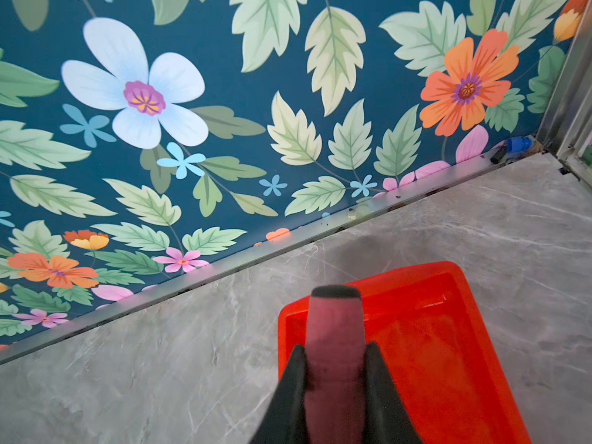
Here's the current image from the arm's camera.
distance camera to pixel <230, 413> (m)	0.237
sensor-to-pixel <542, 33> distance (m)	0.171
sensor-to-pixel <84, 201> distance (m)	0.265
true distance pixel <334, 386> to pixel <524, 137> (m)	0.310
pixel <334, 386> vs pixel <524, 137> closest	pixel <334, 386>
